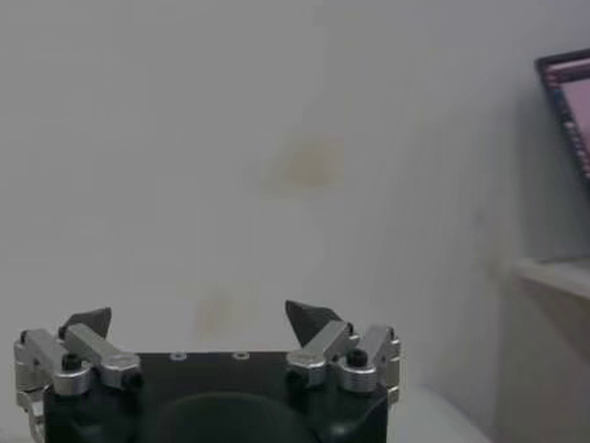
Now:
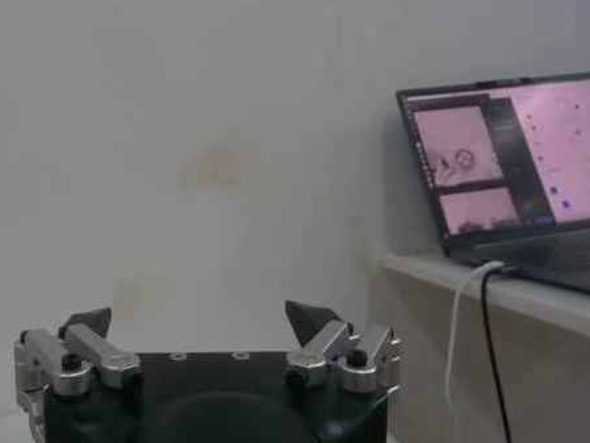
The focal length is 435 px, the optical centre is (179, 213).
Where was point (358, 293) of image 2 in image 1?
[486, 308]
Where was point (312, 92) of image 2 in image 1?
[421, 73]
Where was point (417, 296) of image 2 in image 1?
[568, 311]
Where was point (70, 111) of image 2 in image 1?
[144, 118]
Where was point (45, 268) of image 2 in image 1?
[126, 287]
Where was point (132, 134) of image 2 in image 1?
[211, 139]
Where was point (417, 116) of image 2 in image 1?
[565, 88]
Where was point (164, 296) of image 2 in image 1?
[255, 314]
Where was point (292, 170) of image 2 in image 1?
[399, 166]
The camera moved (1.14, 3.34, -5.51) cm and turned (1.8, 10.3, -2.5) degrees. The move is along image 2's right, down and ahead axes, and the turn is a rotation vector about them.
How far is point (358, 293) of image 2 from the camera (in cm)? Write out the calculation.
In image 1: (486, 308)
Lens distortion: small
Corrected for the turn = (486, 308) rotated by (-1.8, -10.3, 2.5) degrees = (379, 323)
Parallax in y = 323 − 293 = 30 px
Pixels from centre = 323 − 213 = 110 px
Depth = (focal length × move down − pixels from centre × move ahead) ÷ parallax = (435 × 3.34 − 110 × (-5.51)) ÷ 30 = (1452.9 − (-606.1)) ÷ 30 = 2059 ÷ 30 = 68.6 cm
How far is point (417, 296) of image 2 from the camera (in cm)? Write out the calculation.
In image 1: (568, 311)
Lens distortion: small
Corrected for the turn = (568, 311) rotated by (-1.8, -10.3, 2.5) degrees = (444, 326)
Parallax in y = 326 − 296 = 30 px
Pixels from centre = 326 − 213 = 113 px
Depth = (focal length × move down − pixels from centre × move ahead) ÷ parallax = (435 × 3.34 − 113 × (-5.51)) ÷ 30 = (1452.9 − (-622.63)) ÷ 30 = 2075.53 ÷ 30 = 69.2 cm
